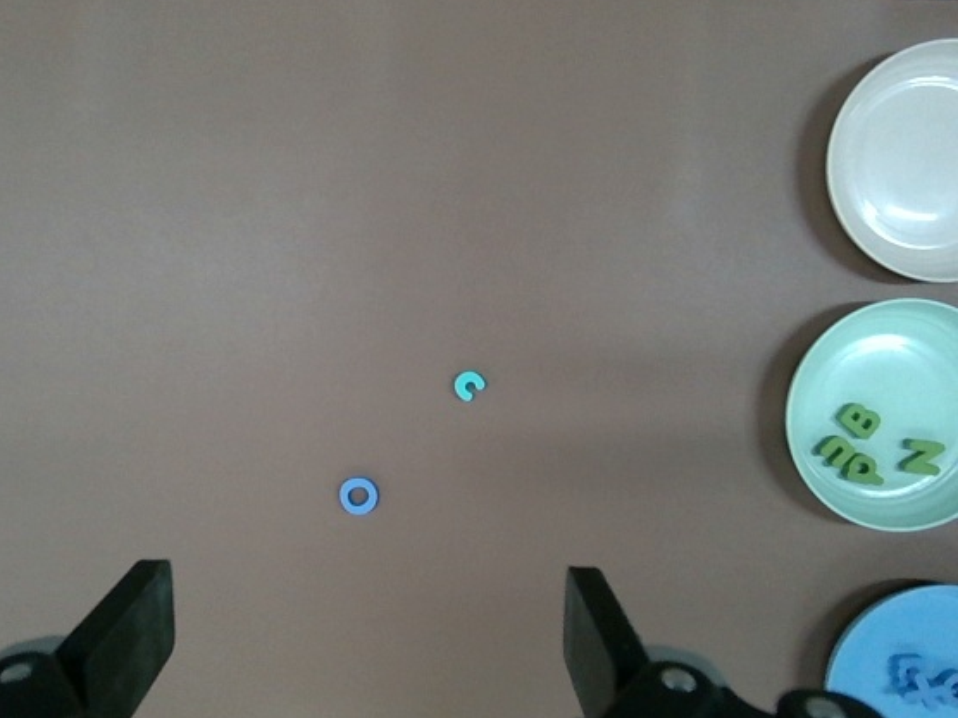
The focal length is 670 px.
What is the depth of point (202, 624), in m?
0.593
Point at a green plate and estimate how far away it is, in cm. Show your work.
Location: (879, 372)
Endpoints: (871, 305), (871, 526)
Size in the image = 526 − 305 = 221 px
Physical size ≈ 18.9 cm
Depth = focal length × physical size / size in the image = 670 × 18.9 / 221 = 57.3 cm
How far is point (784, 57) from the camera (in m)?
0.565
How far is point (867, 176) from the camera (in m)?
0.566
